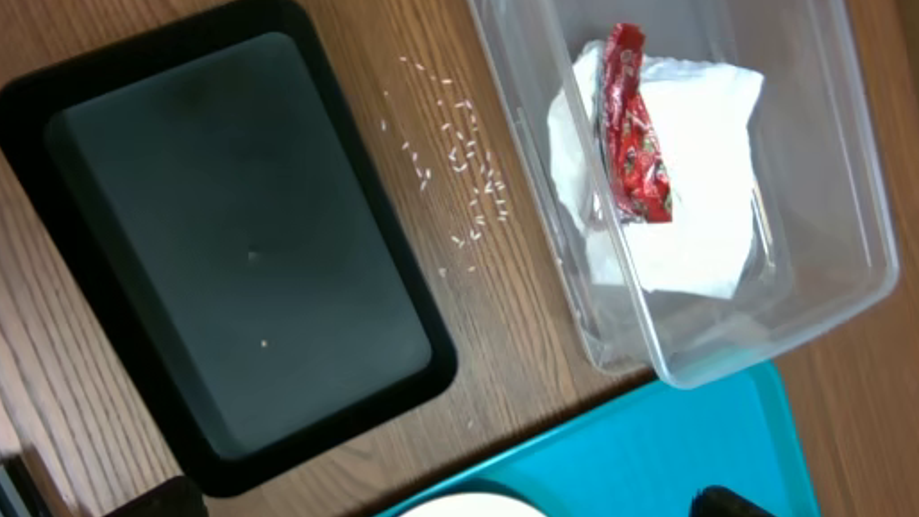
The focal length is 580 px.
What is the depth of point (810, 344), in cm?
49.5
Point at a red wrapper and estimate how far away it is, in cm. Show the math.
Location: (637, 174)
Endpoints: (613, 29), (646, 221)
Apparent span = √((646 − 613)² + (221 − 29)²) = 195 px
True span ≈ 12.8 cm
Depth = focal length × true span ÷ apparent span = 580 × 12.8 ÷ 195 = 38.1 cm
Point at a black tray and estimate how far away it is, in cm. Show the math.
Location: (181, 142)
Endpoints: (132, 39), (335, 444)
Apparent span = √((335 − 132)² + (444 − 39)²) = 453 px
True span ≈ 28.9 cm
Depth = focal length × true span ÷ apparent span = 580 × 28.9 ÷ 453 = 37.0 cm
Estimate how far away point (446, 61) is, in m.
0.403
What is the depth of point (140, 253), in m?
0.369
